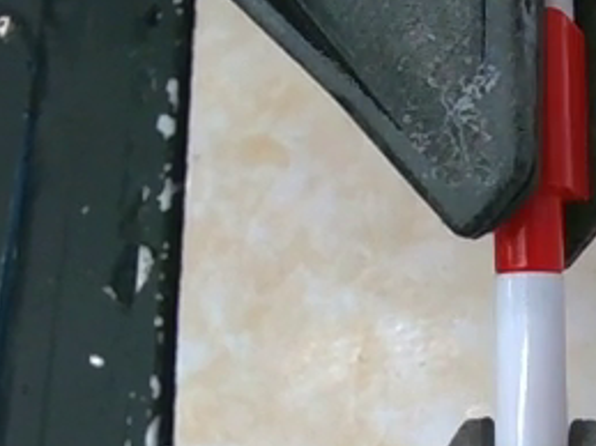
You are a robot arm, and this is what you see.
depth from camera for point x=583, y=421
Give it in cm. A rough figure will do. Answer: 13
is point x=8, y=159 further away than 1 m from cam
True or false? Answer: false
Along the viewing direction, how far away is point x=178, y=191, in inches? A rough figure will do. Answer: 15
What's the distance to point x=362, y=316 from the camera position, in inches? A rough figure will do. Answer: 13
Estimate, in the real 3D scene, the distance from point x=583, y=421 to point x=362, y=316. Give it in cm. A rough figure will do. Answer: 19
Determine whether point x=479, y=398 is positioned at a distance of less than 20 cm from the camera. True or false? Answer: false
